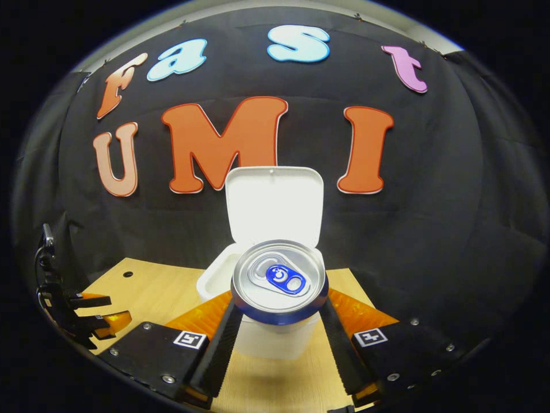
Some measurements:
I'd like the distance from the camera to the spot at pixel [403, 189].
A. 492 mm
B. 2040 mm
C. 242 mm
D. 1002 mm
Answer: A.
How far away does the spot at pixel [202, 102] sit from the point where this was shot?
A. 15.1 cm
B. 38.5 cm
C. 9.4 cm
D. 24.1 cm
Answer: B.
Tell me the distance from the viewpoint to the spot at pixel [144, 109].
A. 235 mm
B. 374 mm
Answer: B.
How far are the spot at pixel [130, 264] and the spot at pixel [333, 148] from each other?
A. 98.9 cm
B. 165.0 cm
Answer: A.
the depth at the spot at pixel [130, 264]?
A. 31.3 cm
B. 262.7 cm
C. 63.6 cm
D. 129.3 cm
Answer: C.
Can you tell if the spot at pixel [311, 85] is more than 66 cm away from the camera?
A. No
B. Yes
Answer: A.
